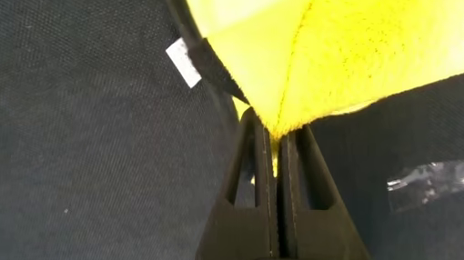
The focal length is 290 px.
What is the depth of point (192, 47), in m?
0.160
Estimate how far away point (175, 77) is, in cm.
16.6
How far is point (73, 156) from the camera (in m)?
0.183
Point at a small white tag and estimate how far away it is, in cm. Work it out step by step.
Location: (177, 48)
Edge pixels: (173, 44), (198, 82)
Span in pixels = √((198 − 173)² + (82 − 44)²) = 45 px
Real span ≈ 2.4 cm
Distance from the camera = focal length × real span ÷ span in pixels = 290 × 2.4 ÷ 45 = 15.5 cm
